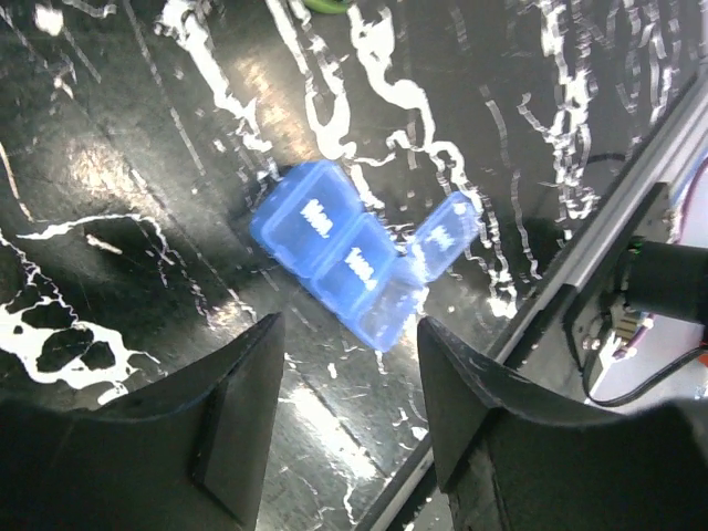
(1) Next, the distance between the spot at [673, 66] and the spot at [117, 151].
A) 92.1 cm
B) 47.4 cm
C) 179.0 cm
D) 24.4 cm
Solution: B)
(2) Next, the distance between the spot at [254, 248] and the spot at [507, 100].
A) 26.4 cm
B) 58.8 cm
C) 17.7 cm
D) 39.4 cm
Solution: C)
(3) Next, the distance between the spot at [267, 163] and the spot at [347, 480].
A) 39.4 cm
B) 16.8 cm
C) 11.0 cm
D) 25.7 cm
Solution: B)
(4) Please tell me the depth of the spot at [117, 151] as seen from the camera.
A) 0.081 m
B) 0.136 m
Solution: B)
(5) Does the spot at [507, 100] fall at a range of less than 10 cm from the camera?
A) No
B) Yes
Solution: A)
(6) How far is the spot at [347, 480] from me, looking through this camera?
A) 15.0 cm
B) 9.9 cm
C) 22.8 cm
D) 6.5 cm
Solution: C)
